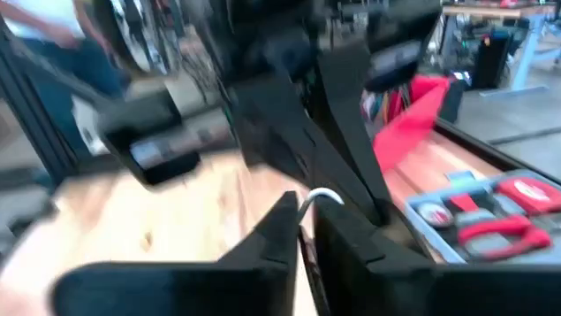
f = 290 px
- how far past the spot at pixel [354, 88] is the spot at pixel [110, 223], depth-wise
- About 0.302 m further away.
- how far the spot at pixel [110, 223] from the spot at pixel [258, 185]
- Straight line: 0.224 m.
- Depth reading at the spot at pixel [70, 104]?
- Roughly 0.484 m from the viewpoint.
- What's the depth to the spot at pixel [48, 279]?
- 0.340 m.
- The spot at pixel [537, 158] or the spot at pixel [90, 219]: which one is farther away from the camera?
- The spot at pixel [537, 158], by depth.
